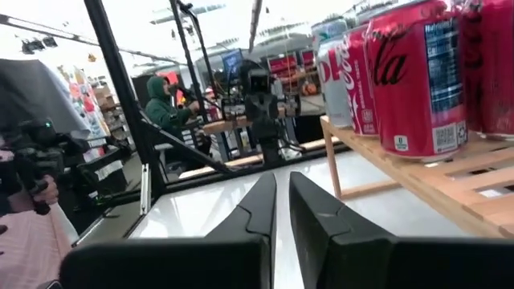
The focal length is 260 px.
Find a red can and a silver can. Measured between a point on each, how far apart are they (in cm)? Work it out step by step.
Red can: at (361, 103), depth ≈ 29.0 cm
Silver can: at (331, 28), depth ≈ 40.4 cm
Gap in the image plane ≈ 13.4 cm
Depth gap = 40.4 - 29.0 = 11.4 cm
Total distance = sqrt(gap in the image plane^2 + depth gap^2) = sqrt(13.4^2 + 11.4^2) = 17.6 cm
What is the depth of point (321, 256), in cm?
6.6
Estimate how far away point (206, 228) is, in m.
0.542
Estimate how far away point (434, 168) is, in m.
0.202
